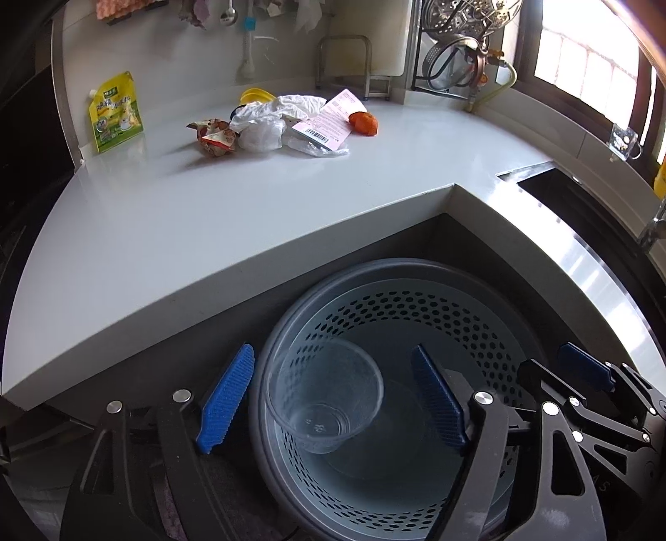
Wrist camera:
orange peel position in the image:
[364, 123]
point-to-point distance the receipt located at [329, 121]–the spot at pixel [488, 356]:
0.342 m
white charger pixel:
Not in the image
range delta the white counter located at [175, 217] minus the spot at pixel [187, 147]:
-0.106 m
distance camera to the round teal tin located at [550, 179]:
Round teal tin not visible
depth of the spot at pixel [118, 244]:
0.150 m
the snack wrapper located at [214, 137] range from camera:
0.220 m
